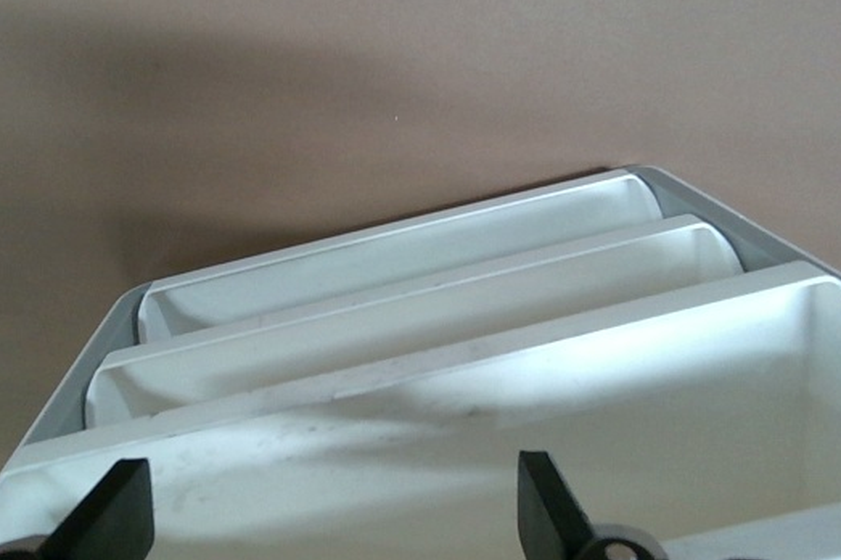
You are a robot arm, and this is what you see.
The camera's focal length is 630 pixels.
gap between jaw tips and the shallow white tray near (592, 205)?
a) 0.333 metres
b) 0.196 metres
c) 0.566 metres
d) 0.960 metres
b) 0.196 metres
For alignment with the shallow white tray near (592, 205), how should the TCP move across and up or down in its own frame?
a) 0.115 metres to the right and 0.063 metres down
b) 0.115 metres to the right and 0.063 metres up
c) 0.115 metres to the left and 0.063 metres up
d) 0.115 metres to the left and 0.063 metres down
b) 0.115 metres to the right and 0.063 metres up
